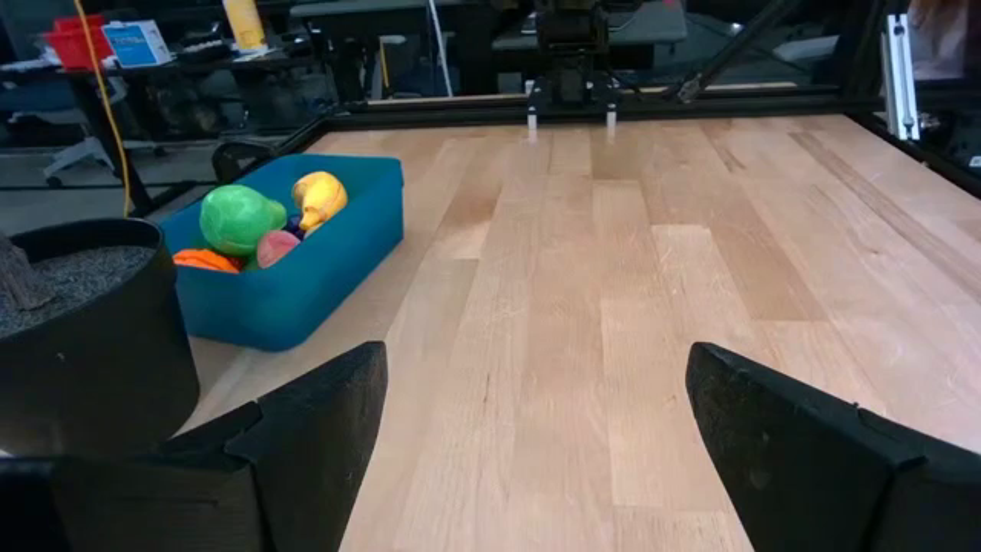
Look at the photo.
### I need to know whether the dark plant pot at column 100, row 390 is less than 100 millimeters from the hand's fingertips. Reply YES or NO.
NO

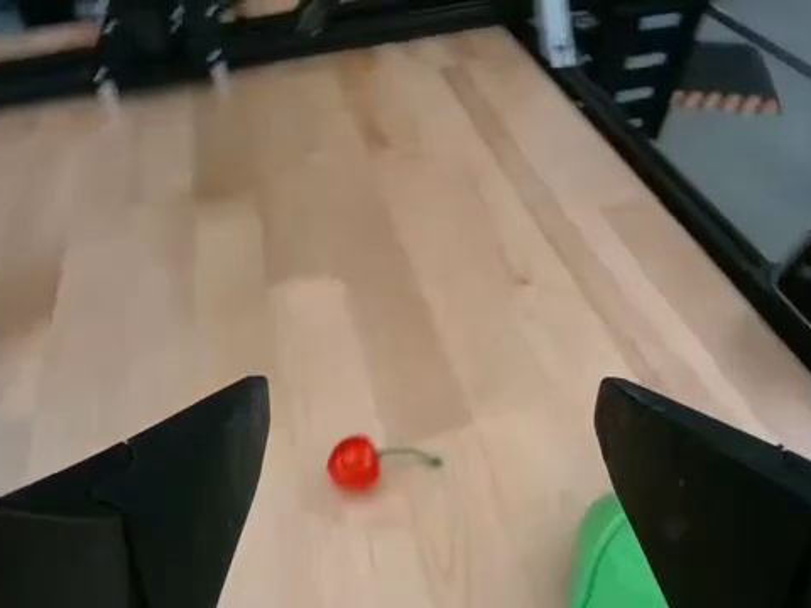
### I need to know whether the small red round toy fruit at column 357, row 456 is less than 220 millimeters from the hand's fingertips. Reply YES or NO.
YES

